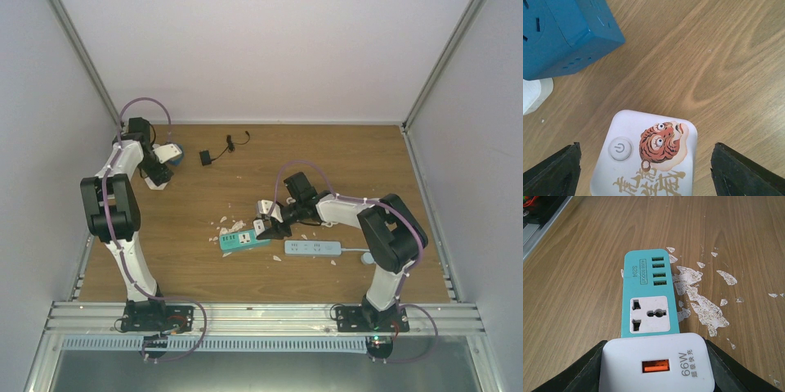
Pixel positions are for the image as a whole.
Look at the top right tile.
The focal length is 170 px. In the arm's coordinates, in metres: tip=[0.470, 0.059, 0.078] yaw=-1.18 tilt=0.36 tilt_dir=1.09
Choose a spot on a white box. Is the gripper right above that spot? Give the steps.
White box: at (644, 161)
Where the gripper would land: (647, 149)
Gap right in the picture ≈ -0.001 m
Gap up in the picture ≈ -0.006 m
Picture right, in the arm's axes = (cos(yaw), sin(yaw)) = (cos(-1.18), sin(-1.18)) = (0.381, -0.925)
Picture up, in the arm's axes = (-sin(yaw), cos(yaw)) = (0.925, 0.381)
Move = gap right · picture right + gap up · picture up = -0.001 · (0.381, -0.925) + (-0.006) · (0.925, 0.381) = (-0.006, -0.001) m
New position = tip + move = (0.470, 0.059) + (-0.006, -0.001) = (0.464, 0.058) m
Distance to move = √((-0.006)² + (-0.001)²) = 0.006 m
Lined up (within 0.02 m)? 0.006 < 0.02, so yes
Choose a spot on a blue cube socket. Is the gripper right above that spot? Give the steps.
Blue cube socket: at (557, 25)
Where the gripper would land: (647, 149)
Gap right in the picture ≈ -0.049 m
Gap up in the picture ≈ 0.071 m
Picture right, in the arm's axes = (cos(yaw), sin(yaw)) = (cos(-1.18), sin(-1.18)) = (0.381, -0.925)
Picture up, in the arm's axes = (-sin(yaw), cos(yaw)) = (0.925, 0.381)
Move = gap right · picture right + gap up · picture up = -0.049 · (0.381, -0.925) + 0.071 · (0.925, 0.381) = (0.047, 0.072) m
New position = tip + move = (0.470, 0.059) + (0.047, 0.072) = (0.517, 0.131) m
Distance to move = √(0.047² + 0.072²) = 0.086 m
Lined up (within 0.02 m)? 0.086 ≥ 0.02, so no
